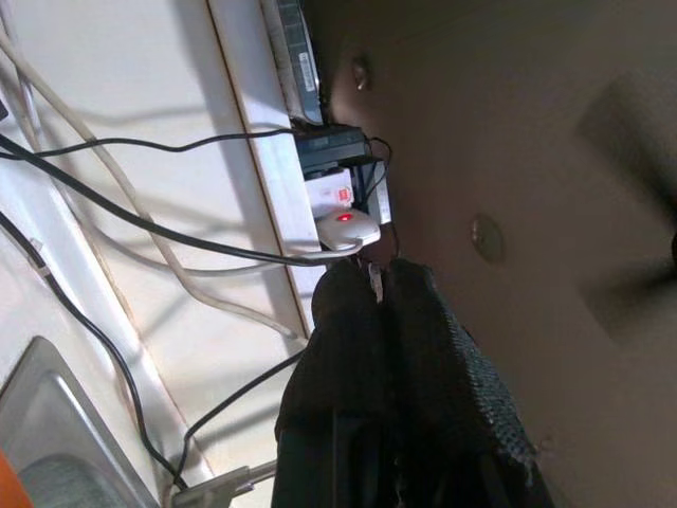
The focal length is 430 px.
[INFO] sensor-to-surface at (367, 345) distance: 2.6 inches
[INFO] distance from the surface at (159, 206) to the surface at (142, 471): 10.4 inches
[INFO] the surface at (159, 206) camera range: 15.7 inches
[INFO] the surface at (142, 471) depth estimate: 16.9 inches
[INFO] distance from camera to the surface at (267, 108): 14.7 inches
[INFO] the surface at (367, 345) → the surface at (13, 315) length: 13.4 inches
